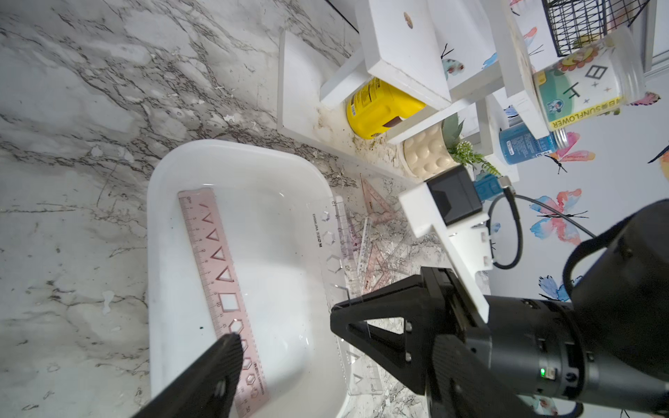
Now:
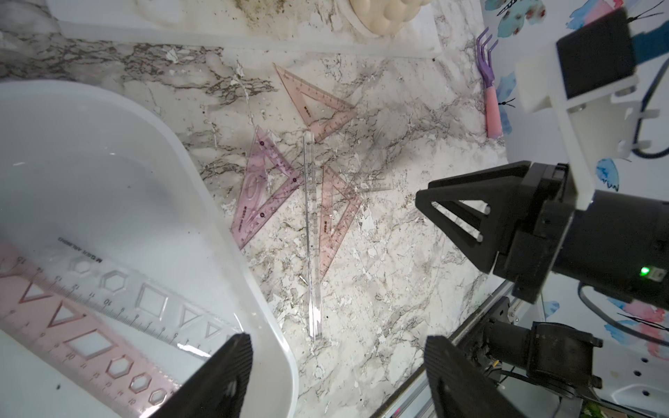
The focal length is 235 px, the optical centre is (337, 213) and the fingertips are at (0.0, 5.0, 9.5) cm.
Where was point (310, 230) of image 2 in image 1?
[358, 283]
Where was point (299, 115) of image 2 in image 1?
[365, 205]
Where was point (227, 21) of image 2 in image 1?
[347, 146]
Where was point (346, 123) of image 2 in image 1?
[390, 220]
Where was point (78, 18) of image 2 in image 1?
[289, 127]
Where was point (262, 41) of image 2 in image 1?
[358, 160]
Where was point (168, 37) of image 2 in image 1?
[318, 145]
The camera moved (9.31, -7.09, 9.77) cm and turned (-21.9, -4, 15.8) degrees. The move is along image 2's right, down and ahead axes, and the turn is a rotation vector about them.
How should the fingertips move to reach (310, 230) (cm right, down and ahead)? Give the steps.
In image 1: (358, 283)
Lens distortion: small
Corrected for the turn = (358, 283) rotated by (21.9, 4, -15.8) degrees = (379, 182)
Parallax in x = 379 − 310 = 69 px
Pixels from centre = 379 − 337 = 42 px
Depth = (focal length × move right − pixels from centre × move ahead) ÷ parallax = (235 × 9.31 − 42 × 9.77) ÷ 69 = (2187.85 − 410.34) ÷ 69 = 1777.51 ÷ 69 = 25.8 cm
Right of the camera = (x − centre x) × depth ÷ focal length = (310 − 337) × 25.8 ÷ 235 = -3.0 cm
Down from the camera = (y − centre y) × depth ÷ focal length = (230 − 213) × 25.8 ÷ 235 = 1.9 cm
From the fingertips = (right, down, depth) − fingertips = (-3.0, 1.9, 25.8) − (0.0, 5.0, 9.5) = (-3.0, -3.1, 16.3) cm
Would the fingertips close on that exact spot? no
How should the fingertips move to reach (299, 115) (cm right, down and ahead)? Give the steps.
In image 1: (365, 205)
Lens distortion: small
Corrected for the turn = (365, 205) rotated by (21.9, 4, -15.8) degrees = (368, 99)
Parallax in x = 368 − 299 = 69 px
Pixels from centre = 368 − 337 = 31 px
Depth = (focal length × move right − pixels from centre × move ahead) ÷ parallax = (235 × 9.31 − 31 × 9.77) ÷ 69 = (2187.85 − 302.87) ÷ 69 = 1884.98 ÷ 69 = 27.3 cm
Right of the camera ≈ -4.4 cm
Down from the camera ≈ -10.8 cm
From the fingertips = (right, down, depth) − fingertips = (-4.4, -10.8, 27.3) − (0.0, 5.0, 9.5) = (-4.4, -15.8, 17.8) cm
Would the fingertips close on that exact spot? no
